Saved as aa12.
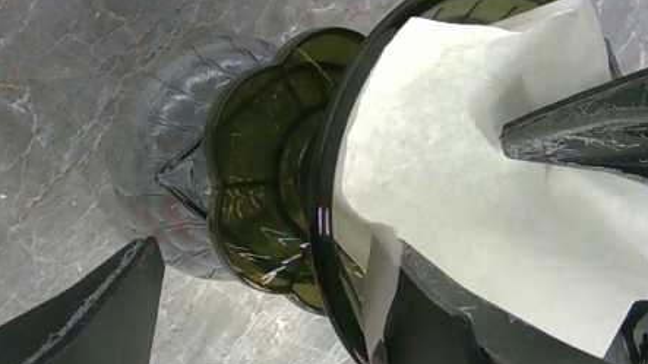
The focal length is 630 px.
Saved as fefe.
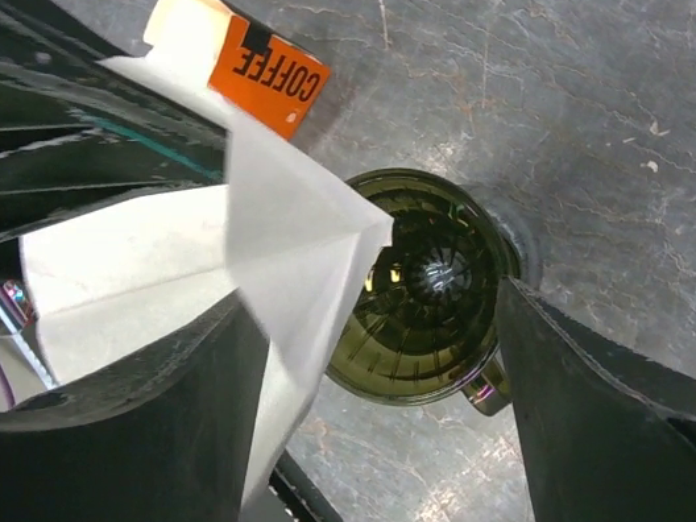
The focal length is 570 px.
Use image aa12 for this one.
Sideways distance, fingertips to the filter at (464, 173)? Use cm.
Right 5.1 cm.
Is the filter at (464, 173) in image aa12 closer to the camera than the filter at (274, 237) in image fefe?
No.
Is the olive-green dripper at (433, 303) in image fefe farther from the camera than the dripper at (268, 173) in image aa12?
Yes.
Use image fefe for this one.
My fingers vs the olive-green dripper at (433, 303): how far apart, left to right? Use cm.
Right 2.7 cm.
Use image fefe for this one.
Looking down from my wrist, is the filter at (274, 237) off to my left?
Yes.
